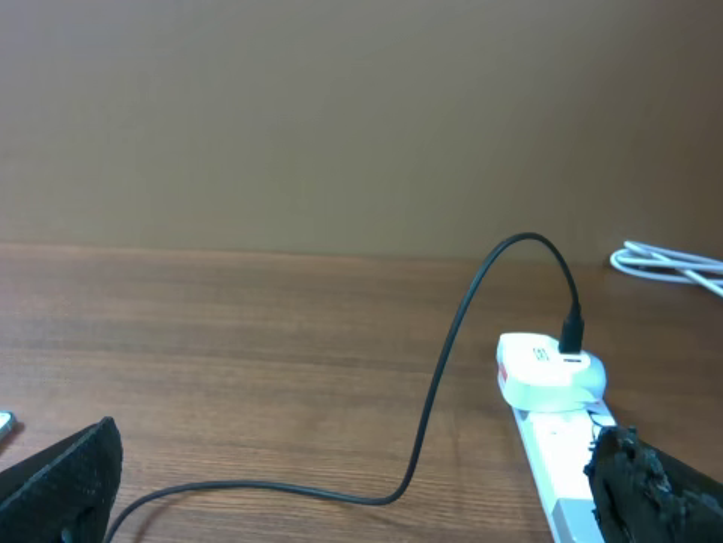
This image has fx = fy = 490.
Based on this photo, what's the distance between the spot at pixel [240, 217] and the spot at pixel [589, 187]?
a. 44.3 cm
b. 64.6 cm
a
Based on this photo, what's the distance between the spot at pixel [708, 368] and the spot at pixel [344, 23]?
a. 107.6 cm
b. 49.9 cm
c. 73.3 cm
b
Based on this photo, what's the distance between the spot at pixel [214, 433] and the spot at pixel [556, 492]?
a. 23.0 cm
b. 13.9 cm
a
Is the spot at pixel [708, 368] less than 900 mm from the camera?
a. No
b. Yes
b
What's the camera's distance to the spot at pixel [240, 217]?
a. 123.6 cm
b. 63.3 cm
b
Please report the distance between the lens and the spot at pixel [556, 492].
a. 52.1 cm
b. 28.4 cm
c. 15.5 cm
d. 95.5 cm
b
